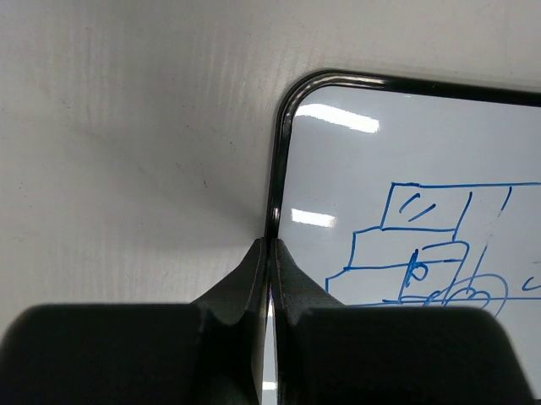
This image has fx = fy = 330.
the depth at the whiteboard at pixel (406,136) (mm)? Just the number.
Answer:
145
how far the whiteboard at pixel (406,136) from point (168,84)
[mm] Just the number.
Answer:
101
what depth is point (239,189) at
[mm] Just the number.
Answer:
146
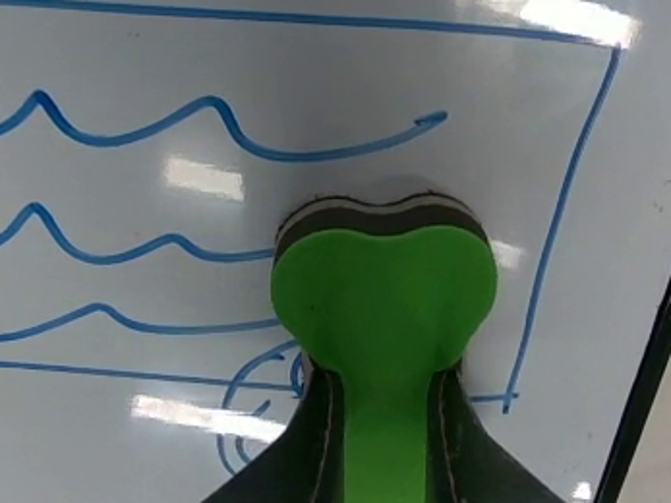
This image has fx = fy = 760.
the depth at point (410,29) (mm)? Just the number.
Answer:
131
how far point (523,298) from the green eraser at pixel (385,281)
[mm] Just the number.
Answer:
40
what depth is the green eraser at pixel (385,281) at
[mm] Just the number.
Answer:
132
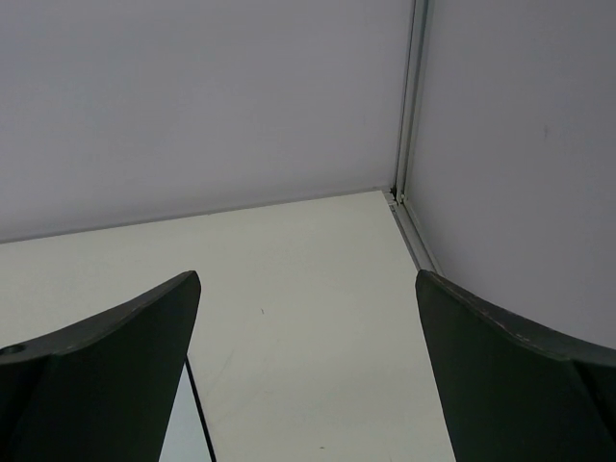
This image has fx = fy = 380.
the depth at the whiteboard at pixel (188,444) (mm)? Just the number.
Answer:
509
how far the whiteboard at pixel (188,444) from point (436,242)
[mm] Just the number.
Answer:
540
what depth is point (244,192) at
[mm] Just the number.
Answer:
848
